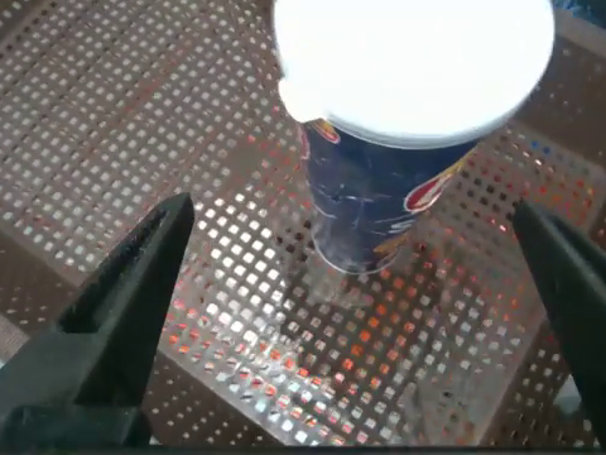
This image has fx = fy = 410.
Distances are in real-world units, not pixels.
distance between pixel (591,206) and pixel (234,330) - 0.276 m
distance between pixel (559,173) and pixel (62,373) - 0.340 m
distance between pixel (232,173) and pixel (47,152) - 0.150 m
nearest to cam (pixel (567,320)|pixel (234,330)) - pixel (567,320)
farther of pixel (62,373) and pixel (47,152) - pixel (47,152)
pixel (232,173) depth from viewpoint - 0.326 m
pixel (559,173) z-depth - 0.309 m
